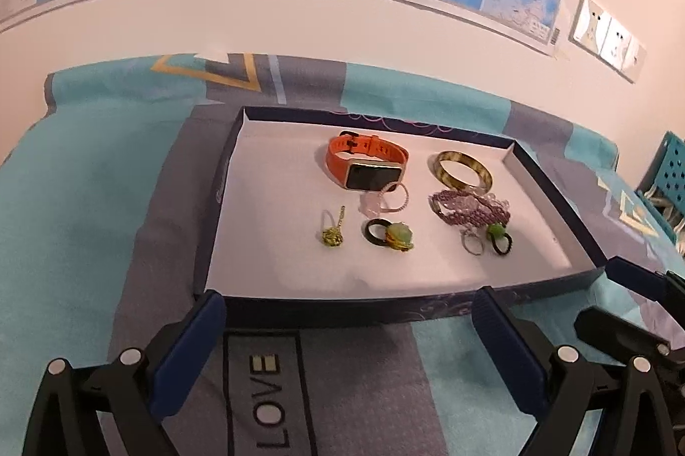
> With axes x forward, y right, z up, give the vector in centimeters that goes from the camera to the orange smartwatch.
(22.4, 1.3, 3.1)
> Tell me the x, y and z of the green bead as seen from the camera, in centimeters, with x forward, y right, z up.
(21.7, 11.7, -2.2)
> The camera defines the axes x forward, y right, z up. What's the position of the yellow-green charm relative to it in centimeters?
(19.4, -0.9, -1.8)
